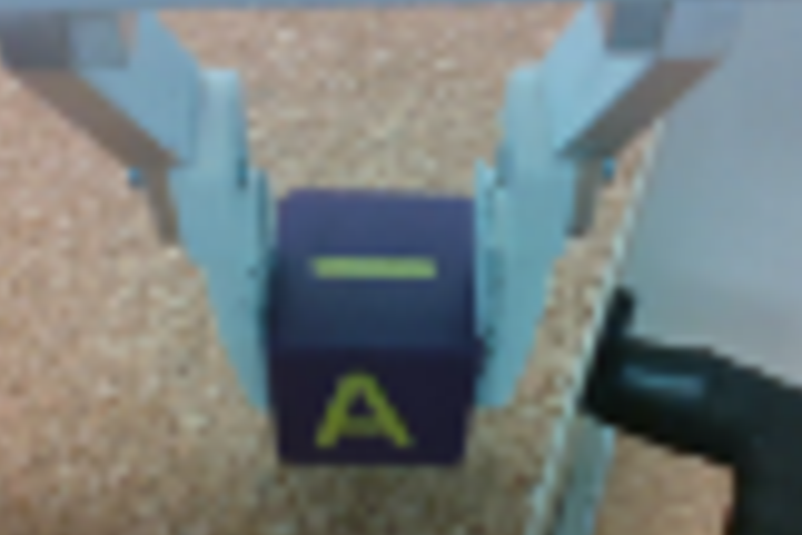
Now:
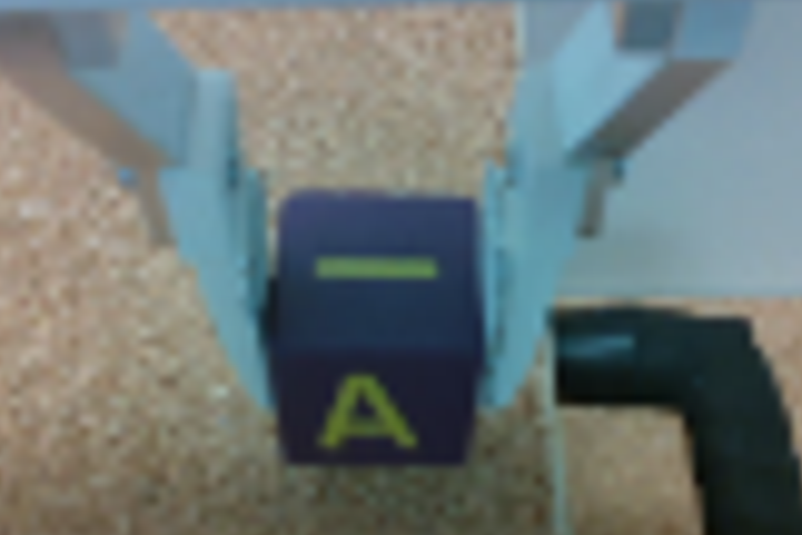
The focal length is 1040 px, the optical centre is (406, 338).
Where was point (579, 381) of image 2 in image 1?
[635, 412]
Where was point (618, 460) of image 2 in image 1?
[691, 525]
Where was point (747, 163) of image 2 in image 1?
out of view
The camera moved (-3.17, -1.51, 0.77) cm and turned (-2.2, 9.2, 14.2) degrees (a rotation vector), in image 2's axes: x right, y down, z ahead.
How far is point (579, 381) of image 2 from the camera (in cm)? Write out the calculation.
In image 1: (635, 412)
Lens distortion: small
Corrected for the turn = (635, 412) rotated by (2.2, -9.2, -14.2) degrees = (472, 334)
Shift in x = 472 − 579 = -107 px
Pixels from centre = 472 − 406 = 66 px
Depth = (focal length × move right − pixels from centre × move ahead) ÷ shift = (1040 × (-3.17) − 66 × 0.77) ÷ (-107) = (-3296.8 − 50.82) ÷ (-107) = -3347.62 ÷ (-107) = 31.3 cm
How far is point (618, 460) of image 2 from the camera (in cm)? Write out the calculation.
In image 1: (691, 525)
Lens distortion: small
Corrected for the turn = (691, 525) rotated by (2.2, -9.2, -14.2) degrees = (549, 426)
Shift in x = 549 − 618 = -69 px
Pixels from centre = 549 − 406 = 143 px
Depth = (focal length × move right − pixels from centre × move ahead) ÷ shift = (1040 × (-3.17) − 143 × 0.77) ÷ (-69) = (-3296.8 − 110.11) ÷ (-69) = -3406.91 ÷ (-69) = 49.4 cm
